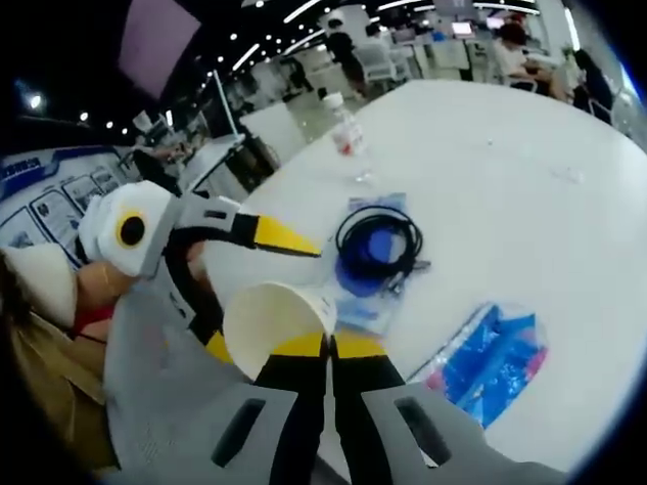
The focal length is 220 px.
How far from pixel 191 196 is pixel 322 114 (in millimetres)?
4160

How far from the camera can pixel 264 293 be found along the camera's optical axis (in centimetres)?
13.0

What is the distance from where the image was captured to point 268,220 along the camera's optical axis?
149 mm

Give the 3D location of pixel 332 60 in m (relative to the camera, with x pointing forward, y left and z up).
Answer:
(3.299, -0.168, 3.727)

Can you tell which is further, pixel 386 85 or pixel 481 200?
pixel 386 85

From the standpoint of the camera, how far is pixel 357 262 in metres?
0.268

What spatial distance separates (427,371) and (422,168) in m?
0.339

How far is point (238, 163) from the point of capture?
5.307ft

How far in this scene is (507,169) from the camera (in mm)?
266

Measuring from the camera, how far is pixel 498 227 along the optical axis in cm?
22.3

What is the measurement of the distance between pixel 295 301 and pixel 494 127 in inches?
22.58

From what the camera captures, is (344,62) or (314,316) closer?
(314,316)

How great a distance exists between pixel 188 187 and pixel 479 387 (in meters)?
0.734

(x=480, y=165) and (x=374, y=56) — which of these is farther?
(x=374, y=56)

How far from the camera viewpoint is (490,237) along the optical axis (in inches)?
8.75

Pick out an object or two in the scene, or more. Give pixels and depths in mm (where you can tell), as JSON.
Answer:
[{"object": "paper cup", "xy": [274, 322], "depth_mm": 129}, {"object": "small clear bottle", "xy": [345, 130]}, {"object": "coiled black cable", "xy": [379, 243]}]

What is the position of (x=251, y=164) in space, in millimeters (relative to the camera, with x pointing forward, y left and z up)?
(1644, 594, 644)

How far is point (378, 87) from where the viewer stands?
97.45 inches
